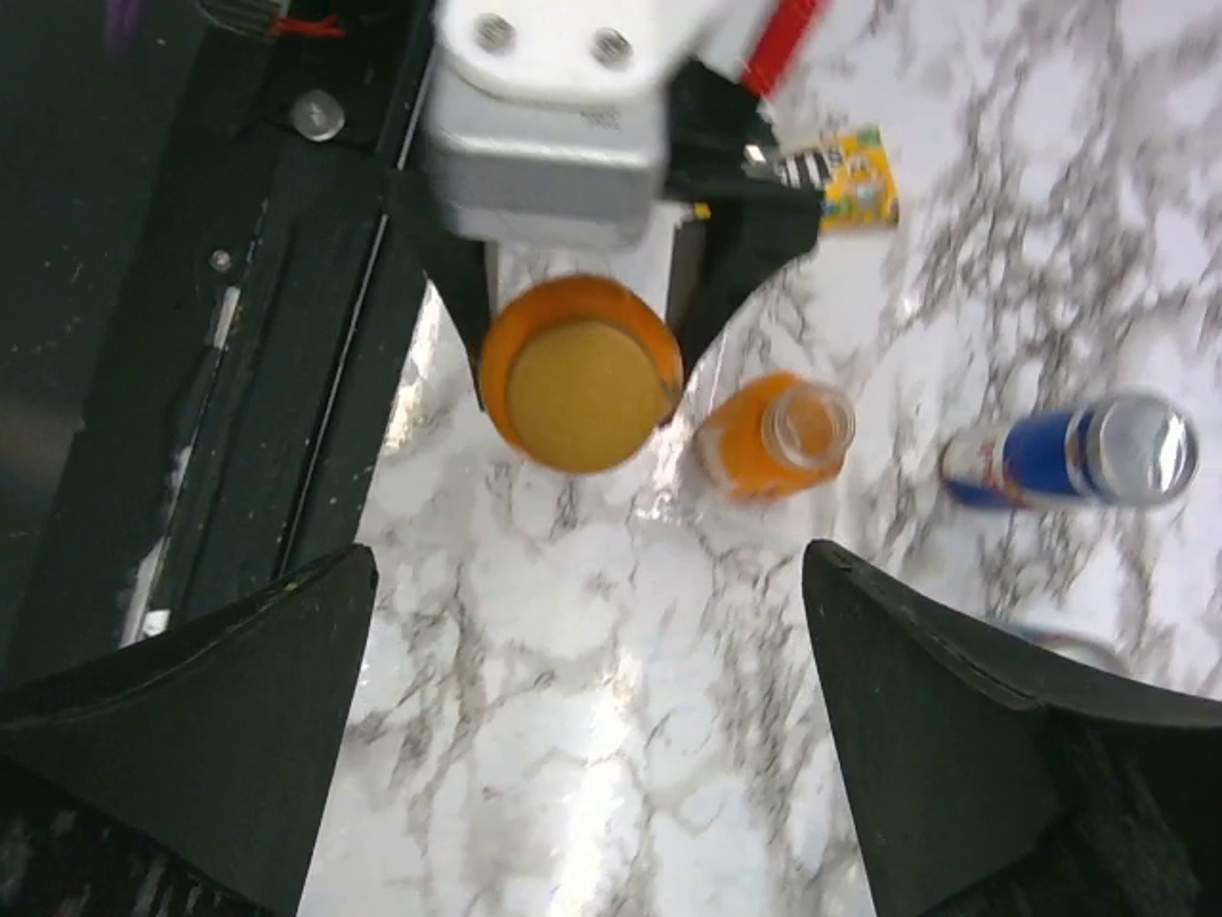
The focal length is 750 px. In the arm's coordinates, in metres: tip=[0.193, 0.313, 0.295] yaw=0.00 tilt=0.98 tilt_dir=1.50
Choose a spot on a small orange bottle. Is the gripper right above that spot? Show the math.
Small orange bottle: pixel (778, 440)
Going straight down, the gripper lands at: (551, 549)
Gap right in the image ≈ 0.098 m
Gap up in the image ≈ 0.048 m
Image right, in the arm's axes = (cos(yaw), sin(yaw)) = (cos(0.00), sin(0.00)) = (1.000, 0.000)
Image up, in the arm's axes = (-sin(yaw), cos(yaw)) = (0.000, 1.000)
Move = gap right * image right + gap up * image up = 0.098 * (1.000, 0.000) + 0.048 * (0.000, 1.000) = (0.098, 0.048) m
Target = tip + move = (0.193, 0.313) + (0.098, 0.048) = (0.291, 0.361) m
Length of the move = sqrt(0.098^2 + 0.048^2) = 0.109 m
Lined up (within 0.02 m)? 0.109 >= 0.02, so no
